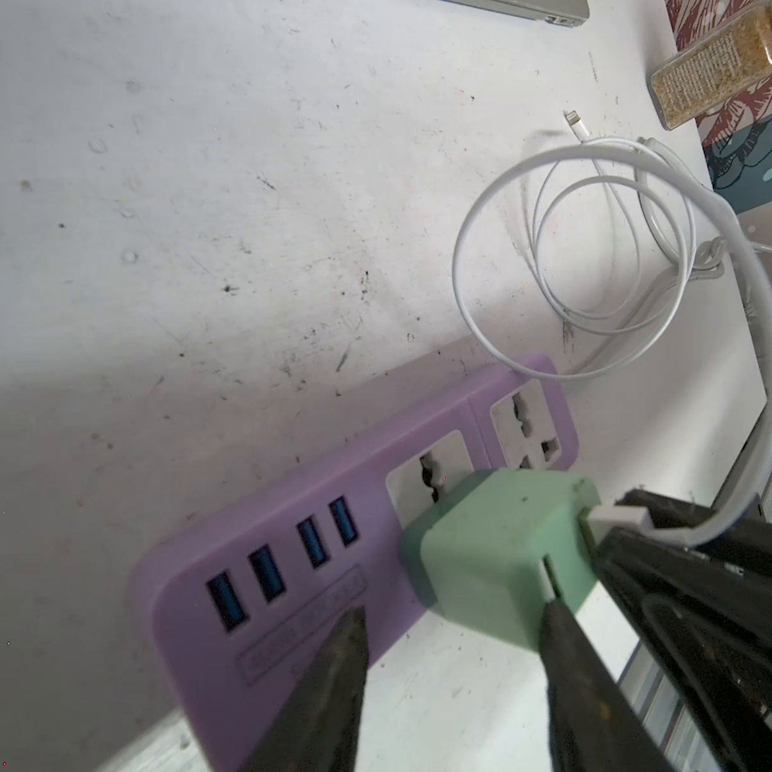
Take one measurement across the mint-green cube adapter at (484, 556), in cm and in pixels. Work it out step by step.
Real span ≈ 5.1 cm
Edge pixels: (400, 552), (589, 563)
Apparent span = √((589 − 400)² + (563 − 552)²) = 189 px
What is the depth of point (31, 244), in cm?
10.5
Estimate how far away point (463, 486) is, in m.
0.140
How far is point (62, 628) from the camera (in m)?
0.100
